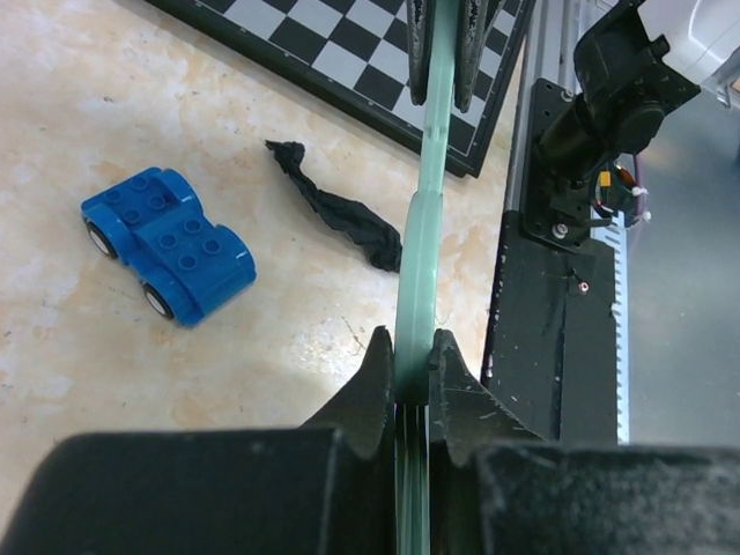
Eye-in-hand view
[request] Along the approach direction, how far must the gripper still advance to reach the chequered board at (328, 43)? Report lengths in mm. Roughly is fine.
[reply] 324
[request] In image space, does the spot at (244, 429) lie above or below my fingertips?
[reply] below
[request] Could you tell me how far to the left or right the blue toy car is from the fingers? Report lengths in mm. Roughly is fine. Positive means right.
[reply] -125
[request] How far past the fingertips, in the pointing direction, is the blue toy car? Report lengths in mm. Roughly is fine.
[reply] 103
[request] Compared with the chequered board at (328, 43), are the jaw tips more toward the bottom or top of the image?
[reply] bottom
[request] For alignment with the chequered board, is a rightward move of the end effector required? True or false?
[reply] false
